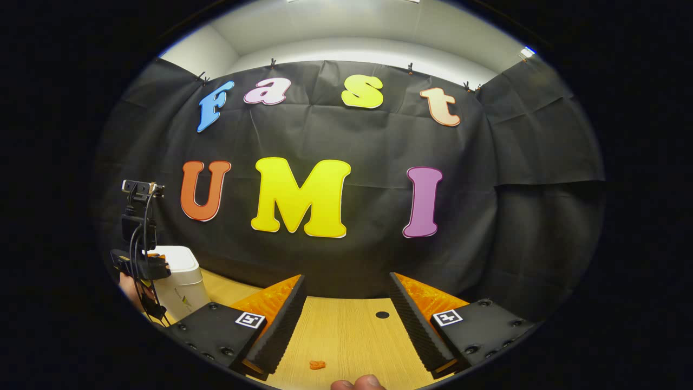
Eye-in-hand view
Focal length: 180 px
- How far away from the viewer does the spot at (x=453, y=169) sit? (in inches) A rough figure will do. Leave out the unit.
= 25
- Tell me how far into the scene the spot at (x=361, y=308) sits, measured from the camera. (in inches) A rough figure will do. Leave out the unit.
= 23
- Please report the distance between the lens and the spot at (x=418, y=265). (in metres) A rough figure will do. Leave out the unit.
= 0.62
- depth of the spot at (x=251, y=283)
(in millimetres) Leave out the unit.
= 597
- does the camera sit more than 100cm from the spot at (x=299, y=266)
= no
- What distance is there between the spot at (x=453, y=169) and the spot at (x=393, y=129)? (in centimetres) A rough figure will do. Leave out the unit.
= 32
